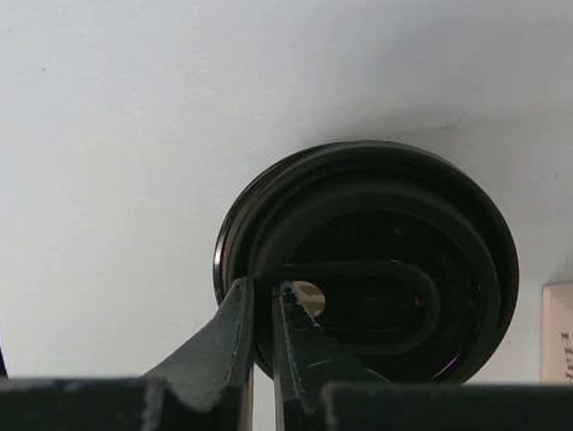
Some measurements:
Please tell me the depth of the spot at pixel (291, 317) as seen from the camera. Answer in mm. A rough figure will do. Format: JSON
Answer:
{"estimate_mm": 109}
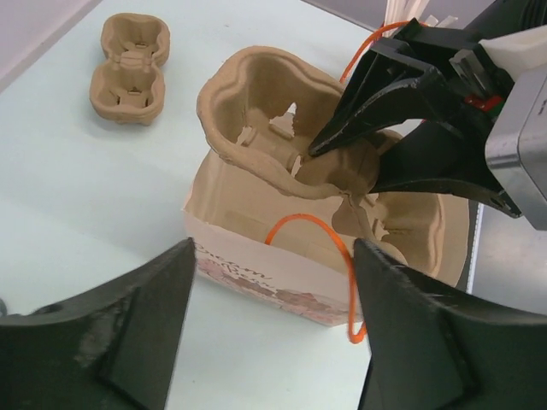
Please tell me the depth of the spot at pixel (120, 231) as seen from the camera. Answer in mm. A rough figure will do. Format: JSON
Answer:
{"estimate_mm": 486}
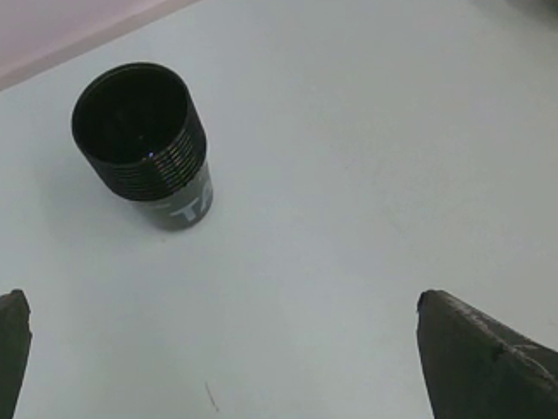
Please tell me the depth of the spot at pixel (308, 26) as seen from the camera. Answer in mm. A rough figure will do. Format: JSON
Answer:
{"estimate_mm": 676}
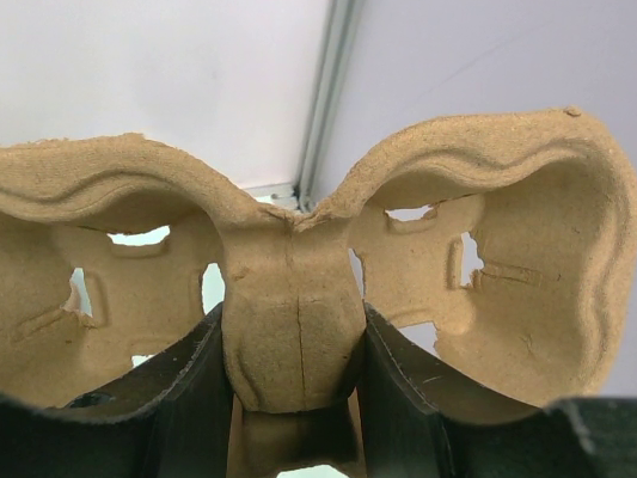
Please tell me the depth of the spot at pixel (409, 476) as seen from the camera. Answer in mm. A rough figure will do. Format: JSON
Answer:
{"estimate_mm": 70}
